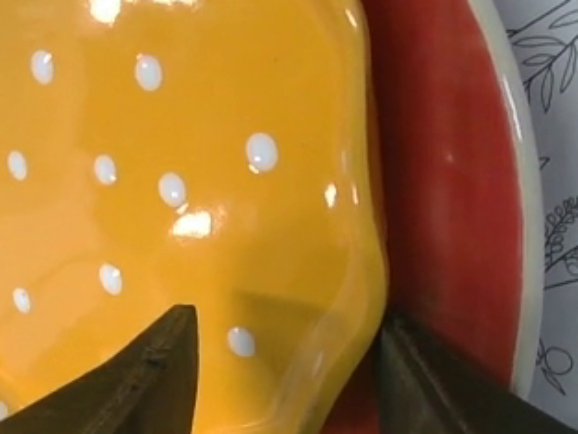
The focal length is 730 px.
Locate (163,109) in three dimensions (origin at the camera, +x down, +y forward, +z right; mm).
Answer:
(-24, 162, -28)

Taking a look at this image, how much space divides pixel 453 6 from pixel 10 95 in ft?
0.404

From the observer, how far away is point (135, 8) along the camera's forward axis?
0.160 m

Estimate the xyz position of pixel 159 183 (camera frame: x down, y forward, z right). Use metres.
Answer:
(-0.008, 0.167, -0.030)

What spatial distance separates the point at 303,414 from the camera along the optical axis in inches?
5.78

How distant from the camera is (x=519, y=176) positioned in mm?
117

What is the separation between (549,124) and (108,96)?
0.098 meters

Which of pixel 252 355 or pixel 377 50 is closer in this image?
pixel 377 50

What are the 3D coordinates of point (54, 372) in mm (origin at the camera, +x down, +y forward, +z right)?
(45, 208, -67)

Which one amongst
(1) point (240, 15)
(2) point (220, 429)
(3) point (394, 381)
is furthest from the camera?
(2) point (220, 429)

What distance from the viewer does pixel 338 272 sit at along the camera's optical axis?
0.141 m

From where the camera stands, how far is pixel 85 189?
0.183 meters

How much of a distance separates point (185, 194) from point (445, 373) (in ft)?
0.262

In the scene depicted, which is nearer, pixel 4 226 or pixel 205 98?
pixel 205 98

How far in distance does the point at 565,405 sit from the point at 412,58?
7.7 centimetres

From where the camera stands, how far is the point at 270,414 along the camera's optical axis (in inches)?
6.33

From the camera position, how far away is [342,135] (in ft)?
0.429

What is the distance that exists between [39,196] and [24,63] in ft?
0.114

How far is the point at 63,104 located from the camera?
0.181 m

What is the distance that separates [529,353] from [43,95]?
131mm

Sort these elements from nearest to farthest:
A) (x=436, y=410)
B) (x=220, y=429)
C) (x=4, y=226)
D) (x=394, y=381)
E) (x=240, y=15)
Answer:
(x=436, y=410)
(x=394, y=381)
(x=240, y=15)
(x=220, y=429)
(x=4, y=226)

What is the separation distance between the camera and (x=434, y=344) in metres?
0.119

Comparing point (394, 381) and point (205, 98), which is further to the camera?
point (205, 98)
